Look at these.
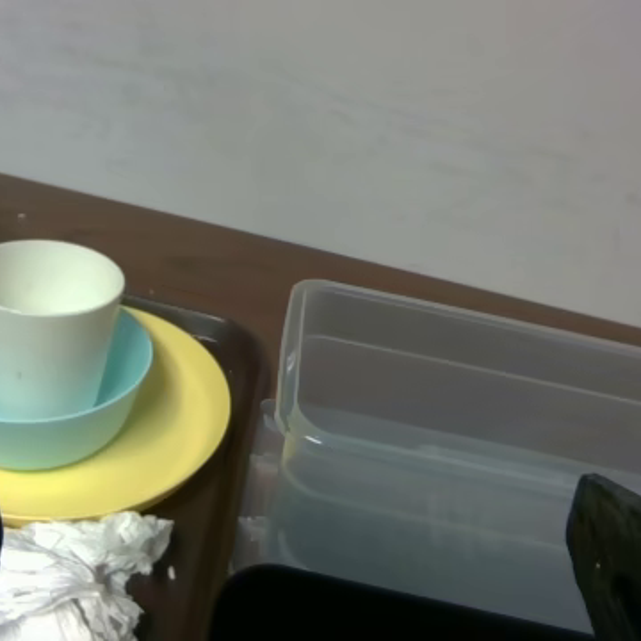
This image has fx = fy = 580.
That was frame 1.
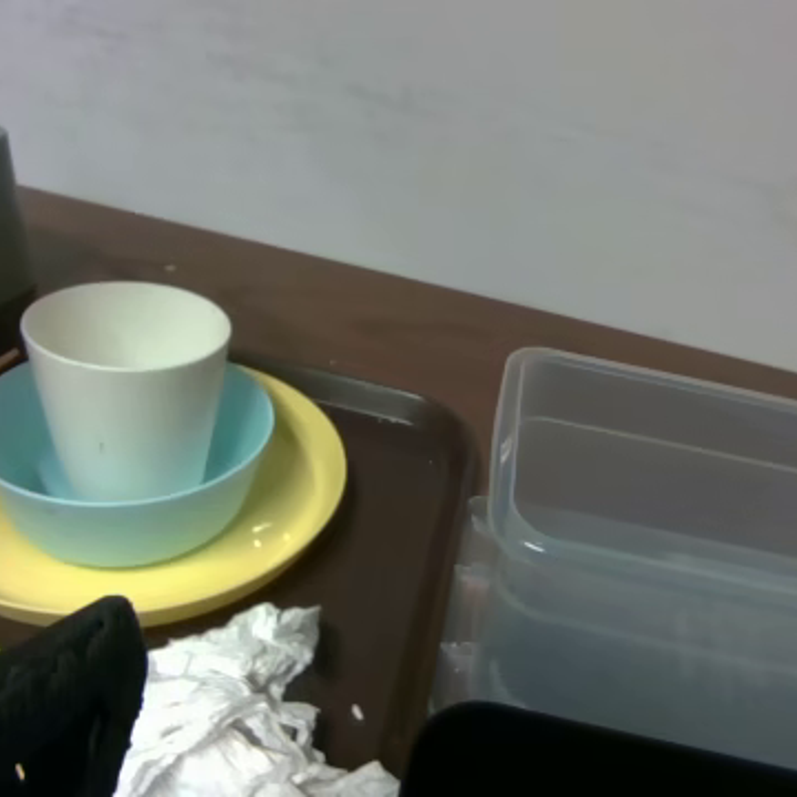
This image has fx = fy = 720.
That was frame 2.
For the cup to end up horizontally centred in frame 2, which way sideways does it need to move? right
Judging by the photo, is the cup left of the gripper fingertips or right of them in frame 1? left
